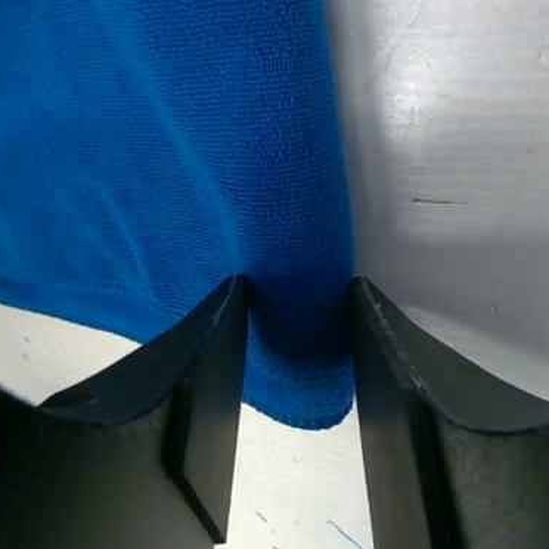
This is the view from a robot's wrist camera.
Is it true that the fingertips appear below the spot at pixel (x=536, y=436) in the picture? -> No.
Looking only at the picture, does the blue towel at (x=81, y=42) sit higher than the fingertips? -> Yes.
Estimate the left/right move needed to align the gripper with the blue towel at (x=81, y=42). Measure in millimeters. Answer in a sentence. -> The off-center distance of the blue towel at (x=81, y=42) from the gripper centerline is 58 mm to the left.
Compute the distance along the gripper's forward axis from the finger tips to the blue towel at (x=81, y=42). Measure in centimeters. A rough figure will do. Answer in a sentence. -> The remaining forward travel before the fingers are even with the blue towel at (x=81, y=42) is 6 cm.
